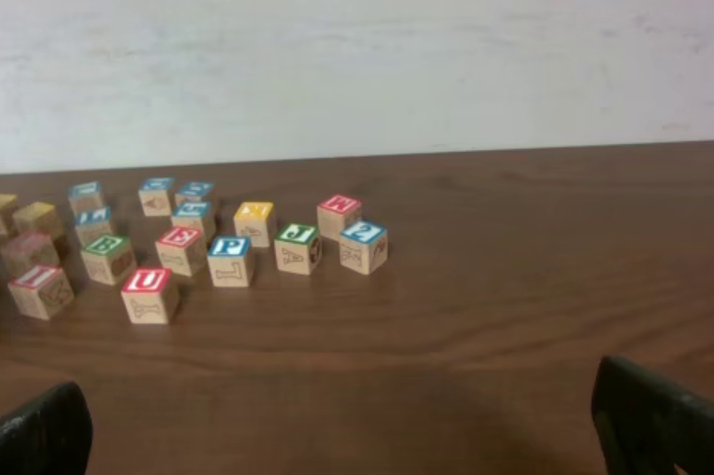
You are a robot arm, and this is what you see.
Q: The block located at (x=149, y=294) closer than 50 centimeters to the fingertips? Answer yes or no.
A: yes
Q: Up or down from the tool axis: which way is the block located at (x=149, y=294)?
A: down
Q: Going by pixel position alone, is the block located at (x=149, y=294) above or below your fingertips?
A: above
